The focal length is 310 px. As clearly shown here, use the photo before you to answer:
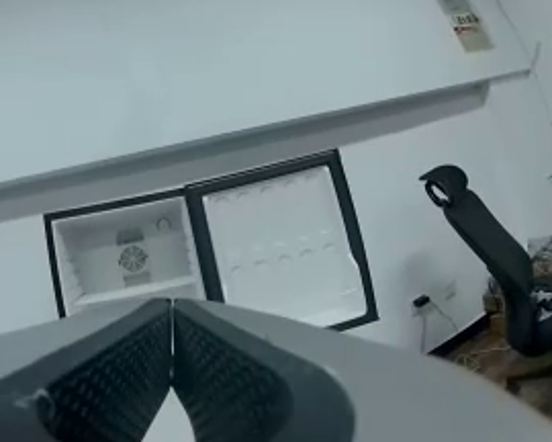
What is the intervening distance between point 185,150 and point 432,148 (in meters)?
1.42

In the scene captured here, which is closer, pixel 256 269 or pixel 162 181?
pixel 256 269

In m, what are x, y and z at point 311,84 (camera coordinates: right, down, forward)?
(0.196, -0.635, 1.428)

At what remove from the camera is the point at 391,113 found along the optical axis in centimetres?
173.4

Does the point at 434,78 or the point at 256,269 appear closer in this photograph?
the point at 256,269

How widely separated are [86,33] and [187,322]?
154.3cm

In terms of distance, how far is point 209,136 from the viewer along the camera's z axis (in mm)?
1252

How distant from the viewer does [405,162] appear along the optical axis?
174.2cm

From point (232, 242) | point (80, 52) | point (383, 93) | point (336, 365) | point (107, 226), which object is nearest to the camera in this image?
point (336, 365)

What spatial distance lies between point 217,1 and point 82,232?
1282 mm

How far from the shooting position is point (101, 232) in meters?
0.91

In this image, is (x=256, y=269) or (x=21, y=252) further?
(x=21, y=252)

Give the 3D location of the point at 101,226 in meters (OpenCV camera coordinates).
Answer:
(-0.561, 0.036, 0.911)

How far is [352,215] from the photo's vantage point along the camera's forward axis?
0.82 metres

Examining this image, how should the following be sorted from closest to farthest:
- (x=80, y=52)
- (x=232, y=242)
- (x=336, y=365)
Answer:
(x=336, y=365), (x=232, y=242), (x=80, y=52)

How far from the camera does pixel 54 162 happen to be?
3.354 feet

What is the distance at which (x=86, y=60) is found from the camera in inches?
42.03

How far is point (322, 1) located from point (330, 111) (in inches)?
26.66

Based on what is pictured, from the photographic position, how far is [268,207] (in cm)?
80.7

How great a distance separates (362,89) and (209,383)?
5.459 feet

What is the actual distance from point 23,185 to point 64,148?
1.057 ft

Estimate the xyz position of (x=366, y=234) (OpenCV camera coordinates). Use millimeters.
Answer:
(456, 72, 1636)

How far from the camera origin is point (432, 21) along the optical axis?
178.3cm
